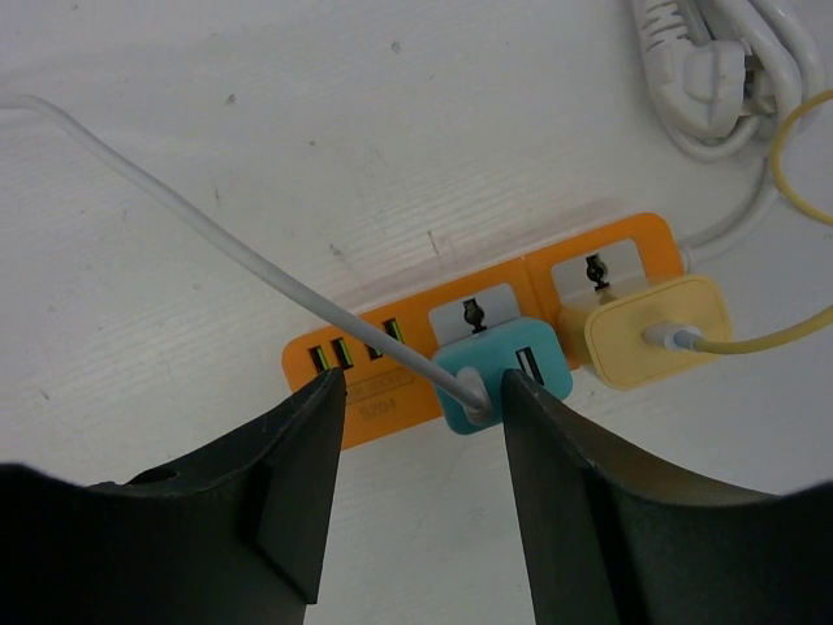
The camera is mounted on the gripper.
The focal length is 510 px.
Input: Which vertical rule-of-thirds line is the yellow plug seen at x=657, y=332 nearer to: left or right?
Output: Right.
Input: To crop the yellow plug seen at x=657, y=332 out of this picture while leaving the teal plug seen at x=496, y=373 in, which edge, left or right, should the crop come from?
Output: Right.
